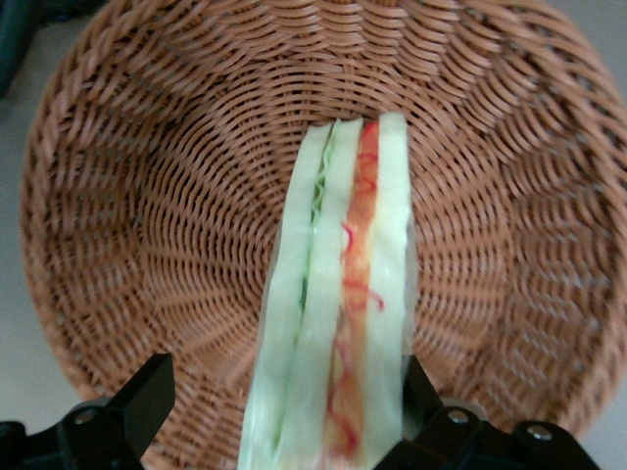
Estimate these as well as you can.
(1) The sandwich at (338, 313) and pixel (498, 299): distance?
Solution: 11.3 cm
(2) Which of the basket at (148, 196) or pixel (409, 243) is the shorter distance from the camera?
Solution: pixel (409, 243)
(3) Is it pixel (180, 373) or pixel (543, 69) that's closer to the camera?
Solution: pixel (543, 69)
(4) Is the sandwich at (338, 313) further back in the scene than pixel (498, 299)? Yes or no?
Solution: no
